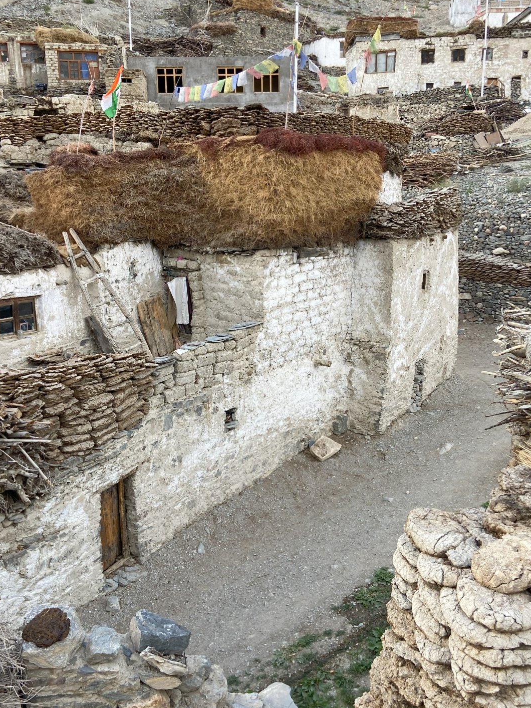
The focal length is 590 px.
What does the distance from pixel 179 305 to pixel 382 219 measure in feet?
14.4

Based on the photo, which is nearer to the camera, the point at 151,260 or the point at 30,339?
the point at 30,339

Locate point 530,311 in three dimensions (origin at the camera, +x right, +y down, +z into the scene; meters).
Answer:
(2.87, -0.45, 6.34)

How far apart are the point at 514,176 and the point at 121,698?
2413 centimetres

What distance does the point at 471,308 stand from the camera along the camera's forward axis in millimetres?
20766

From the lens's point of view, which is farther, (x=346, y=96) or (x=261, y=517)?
(x=346, y=96)

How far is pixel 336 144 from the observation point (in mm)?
10809

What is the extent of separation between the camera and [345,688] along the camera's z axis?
6785 mm

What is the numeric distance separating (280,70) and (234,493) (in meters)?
15.8

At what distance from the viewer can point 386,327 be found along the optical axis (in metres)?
12.1

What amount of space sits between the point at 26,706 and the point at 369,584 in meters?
5.03

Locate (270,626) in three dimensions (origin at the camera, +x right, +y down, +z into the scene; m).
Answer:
(0.07, 3.61, 7.76)

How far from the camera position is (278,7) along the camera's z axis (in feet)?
123

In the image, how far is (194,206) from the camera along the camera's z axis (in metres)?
10.6

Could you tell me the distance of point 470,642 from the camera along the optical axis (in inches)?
146

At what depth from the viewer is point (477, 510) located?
4771 mm

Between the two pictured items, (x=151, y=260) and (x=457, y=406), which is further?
(x=457, y=406)

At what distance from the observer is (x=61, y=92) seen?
23.0m

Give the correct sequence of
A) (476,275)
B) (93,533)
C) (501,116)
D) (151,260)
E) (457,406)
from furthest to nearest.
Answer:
(501,116) > (476,275) > (457,406) > (151,260) > (93,533)

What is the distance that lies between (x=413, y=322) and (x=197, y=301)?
495cm

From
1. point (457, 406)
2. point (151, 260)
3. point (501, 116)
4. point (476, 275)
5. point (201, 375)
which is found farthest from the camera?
point (501, 116)

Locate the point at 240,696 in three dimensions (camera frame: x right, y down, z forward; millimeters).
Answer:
(-267, 3621, 6173)

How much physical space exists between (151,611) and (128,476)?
1808 mm
